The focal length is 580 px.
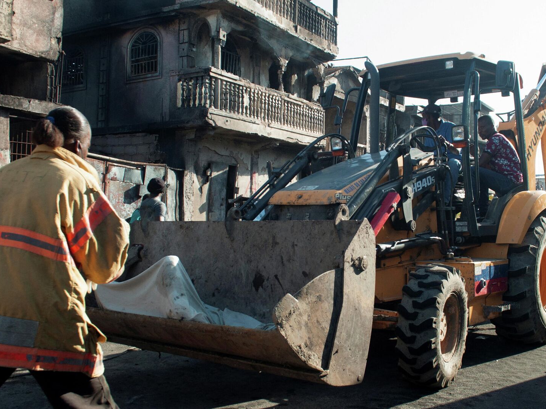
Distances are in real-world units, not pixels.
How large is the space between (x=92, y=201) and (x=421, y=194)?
366cm

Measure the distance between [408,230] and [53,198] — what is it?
3.62m

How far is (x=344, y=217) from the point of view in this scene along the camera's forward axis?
4.24m

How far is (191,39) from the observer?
612 inches

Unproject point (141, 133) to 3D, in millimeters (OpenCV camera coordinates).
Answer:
(-3612, -1974, 16066)

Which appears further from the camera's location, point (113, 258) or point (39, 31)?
point (39, 31)

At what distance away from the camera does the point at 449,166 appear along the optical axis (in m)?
5.69

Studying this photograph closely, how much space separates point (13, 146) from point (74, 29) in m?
5.20

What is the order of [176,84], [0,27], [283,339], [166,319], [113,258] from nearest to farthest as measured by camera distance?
[113,258]
[283,339]
[166,319]
[0,27]
[176,84]

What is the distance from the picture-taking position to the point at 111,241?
2.42 m

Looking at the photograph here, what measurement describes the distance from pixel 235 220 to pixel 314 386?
1.52 metres

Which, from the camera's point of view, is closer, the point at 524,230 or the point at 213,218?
the point at 524,230

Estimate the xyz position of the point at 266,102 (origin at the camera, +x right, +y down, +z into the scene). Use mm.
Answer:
(-186, -2929, 16548)

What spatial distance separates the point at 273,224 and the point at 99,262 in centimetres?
239

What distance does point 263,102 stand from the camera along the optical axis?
16472mm

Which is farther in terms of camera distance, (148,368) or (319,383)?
(148,368)

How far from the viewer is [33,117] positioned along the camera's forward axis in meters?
12.4

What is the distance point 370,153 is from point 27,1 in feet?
32.0

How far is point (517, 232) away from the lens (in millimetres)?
5884

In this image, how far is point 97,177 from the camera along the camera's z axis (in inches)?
102

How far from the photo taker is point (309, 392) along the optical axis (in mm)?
4504

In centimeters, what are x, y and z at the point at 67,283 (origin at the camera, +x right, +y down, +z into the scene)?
(-81, 31, 232)

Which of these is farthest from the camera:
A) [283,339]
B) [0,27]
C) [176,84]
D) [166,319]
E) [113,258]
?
[176,84]
